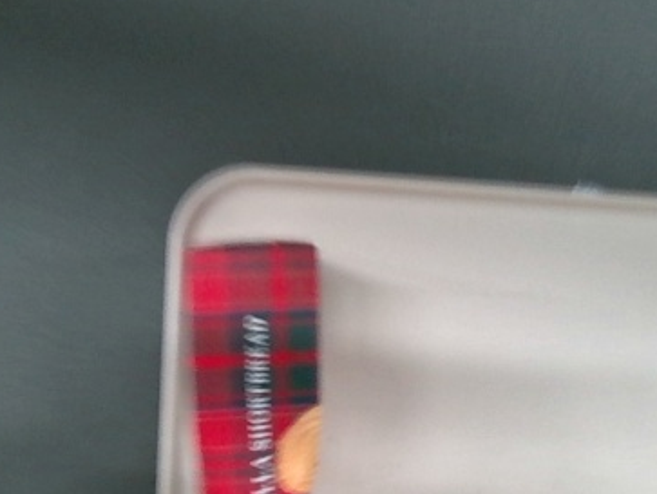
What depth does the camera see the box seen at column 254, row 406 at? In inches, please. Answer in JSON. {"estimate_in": 7.9}
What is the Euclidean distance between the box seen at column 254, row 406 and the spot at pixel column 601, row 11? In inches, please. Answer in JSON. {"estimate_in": 10.6}
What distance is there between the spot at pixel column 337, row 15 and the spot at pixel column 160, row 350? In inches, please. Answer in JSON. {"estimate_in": 6.7}
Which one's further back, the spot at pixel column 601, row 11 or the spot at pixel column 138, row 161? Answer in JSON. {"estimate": "spot at pixel column 601, row 11"}
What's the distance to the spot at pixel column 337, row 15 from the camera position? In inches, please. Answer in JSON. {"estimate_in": 12.9}
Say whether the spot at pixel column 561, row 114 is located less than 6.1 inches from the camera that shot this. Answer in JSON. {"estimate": false}
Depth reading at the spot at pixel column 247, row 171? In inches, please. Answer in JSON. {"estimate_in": 12.1}
